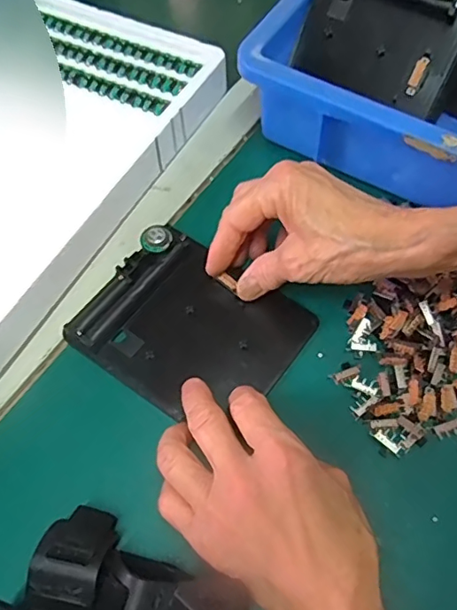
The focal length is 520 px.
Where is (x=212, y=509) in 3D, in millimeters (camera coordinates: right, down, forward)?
(-8, 99, 241)

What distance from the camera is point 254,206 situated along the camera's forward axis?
31.0cm

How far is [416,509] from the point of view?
27.8 cm

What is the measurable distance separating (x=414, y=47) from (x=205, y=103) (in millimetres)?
156

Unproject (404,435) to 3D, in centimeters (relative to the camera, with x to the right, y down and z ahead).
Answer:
(10.4, 7.8, 29.6)

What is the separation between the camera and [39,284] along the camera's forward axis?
0.328 m

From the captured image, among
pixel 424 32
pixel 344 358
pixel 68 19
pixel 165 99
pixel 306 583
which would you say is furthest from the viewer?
pixel 68 19

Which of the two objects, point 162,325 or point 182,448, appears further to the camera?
point 162,325

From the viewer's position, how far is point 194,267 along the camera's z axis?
0.359m

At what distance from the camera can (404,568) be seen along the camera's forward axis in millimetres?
262

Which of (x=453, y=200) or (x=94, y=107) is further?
(x=94, y=107)

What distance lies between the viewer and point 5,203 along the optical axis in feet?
1.292

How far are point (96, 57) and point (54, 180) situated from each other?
0.124 metres

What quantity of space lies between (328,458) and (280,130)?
0.813 ft

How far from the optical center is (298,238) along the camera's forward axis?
0.301m

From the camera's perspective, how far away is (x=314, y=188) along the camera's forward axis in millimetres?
293

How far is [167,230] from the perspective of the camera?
362 millimetres

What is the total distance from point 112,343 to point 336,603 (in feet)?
0.667

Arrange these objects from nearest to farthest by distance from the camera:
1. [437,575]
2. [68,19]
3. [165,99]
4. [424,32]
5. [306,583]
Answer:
[306,583]
[437,575]
[424,32]
[165,99]
[68,19]

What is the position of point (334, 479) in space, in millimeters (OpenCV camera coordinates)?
(53, 88, 249)

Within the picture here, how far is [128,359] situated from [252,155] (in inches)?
8.20

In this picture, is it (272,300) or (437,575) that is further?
(272,300)

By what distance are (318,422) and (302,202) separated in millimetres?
128
